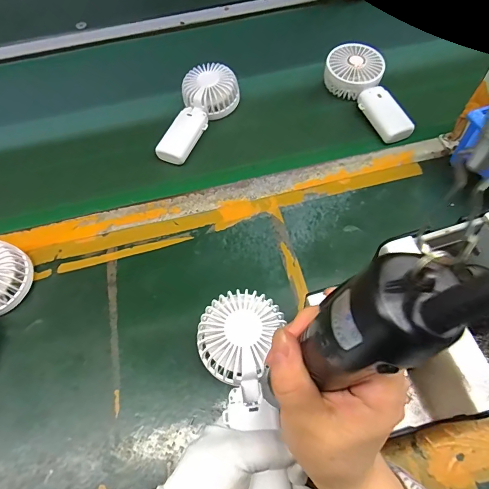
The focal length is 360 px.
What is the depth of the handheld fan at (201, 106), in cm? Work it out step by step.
Opposite edges: (222, 63), (180, 165)
Real size ≈ 16.8 cm
Size in the image = √((222 - 180)² + (165 - 63)²) = 110 px
Distance from the camera = focal length × real size / size in the image = 360 × 16.8 / 110 = 55.0 cm
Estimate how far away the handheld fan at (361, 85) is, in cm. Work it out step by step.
Opposite edges: (329, 52), (414, 130)
Real size ≈ 17.6 cm
Size in the image = √((414 - 329)² + (130 - 52)²) = 115 px
Distance from the camera = focal length × real size / size in the image = 360 × 17.6 / 115 = 55.1 cm
